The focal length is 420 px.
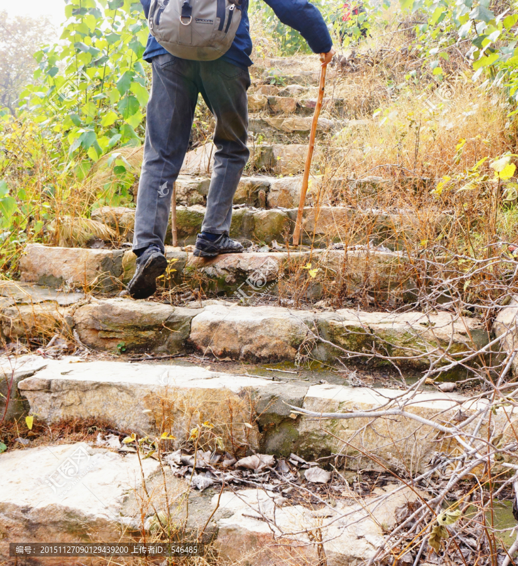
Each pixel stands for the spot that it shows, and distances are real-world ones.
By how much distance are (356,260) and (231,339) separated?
82 centimetres

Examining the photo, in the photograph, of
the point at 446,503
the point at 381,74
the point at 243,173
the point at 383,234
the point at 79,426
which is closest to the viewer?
the point at 446,503

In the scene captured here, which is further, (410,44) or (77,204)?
(410,44)

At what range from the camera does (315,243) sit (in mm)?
2885

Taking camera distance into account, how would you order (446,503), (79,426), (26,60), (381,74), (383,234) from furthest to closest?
(26,60) → (381,74) → (383,234) → (79,426) → (446,503)

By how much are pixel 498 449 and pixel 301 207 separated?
1835 millimetres

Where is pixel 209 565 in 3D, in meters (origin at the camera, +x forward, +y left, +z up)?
(1.21, 0.14, -0.82)

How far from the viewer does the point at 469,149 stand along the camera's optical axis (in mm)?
2756

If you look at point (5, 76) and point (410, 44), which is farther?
point (5, 76)

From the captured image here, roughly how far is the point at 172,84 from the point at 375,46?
16.7ft

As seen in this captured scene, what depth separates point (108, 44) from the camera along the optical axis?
3.20 metres

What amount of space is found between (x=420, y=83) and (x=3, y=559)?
5177 mm

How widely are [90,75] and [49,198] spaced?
3.51ft

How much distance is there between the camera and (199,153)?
13.1ft

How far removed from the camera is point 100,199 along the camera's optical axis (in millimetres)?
3150

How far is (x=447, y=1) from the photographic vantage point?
306cm

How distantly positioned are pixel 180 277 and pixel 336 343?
1.09 m

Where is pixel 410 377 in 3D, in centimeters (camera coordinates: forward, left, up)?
(188, -68, -42)

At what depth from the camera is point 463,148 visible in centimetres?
270

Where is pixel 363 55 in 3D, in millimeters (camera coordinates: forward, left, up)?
(5953, -1493, 3242)

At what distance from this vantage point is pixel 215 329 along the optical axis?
6.95 ft

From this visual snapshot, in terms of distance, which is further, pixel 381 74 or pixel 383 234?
pixel 381 74

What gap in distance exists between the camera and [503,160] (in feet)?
4.68
